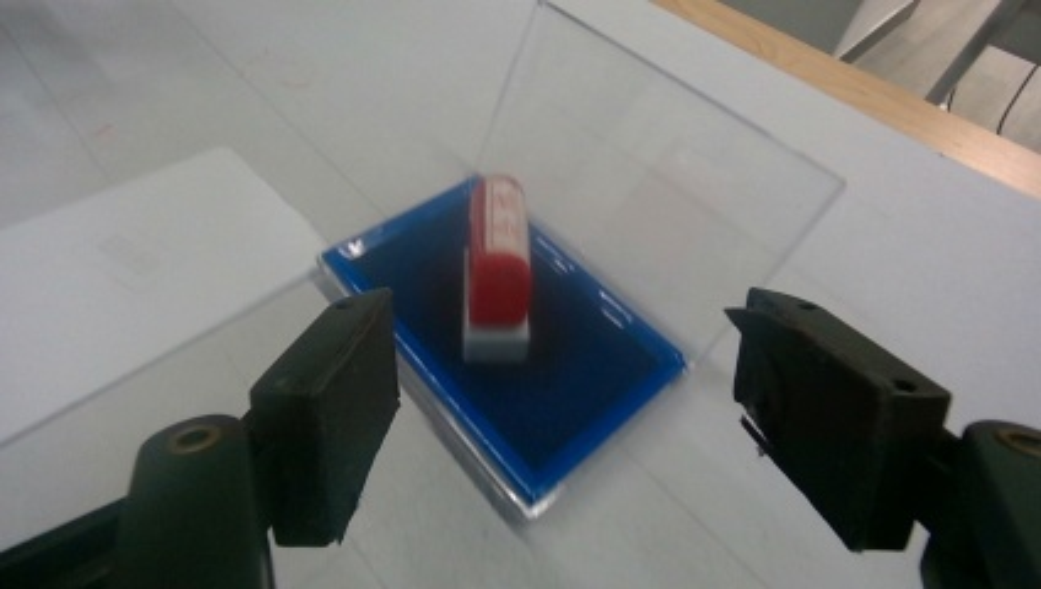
Q1. Let's figure out how wide the red stamp at (x=497, y=263) is. Use cm. Leave out the unit.
A1. 2.2

Q2. The red stamp at (x=497, y=263) — real length? Use cm. Leave out the unit.
A2. 6.7

Q3. In this picture, how far from the camera is the red stamp at (x=497, y=263)? Use cm. Leave out the unit.
A3. 16.4

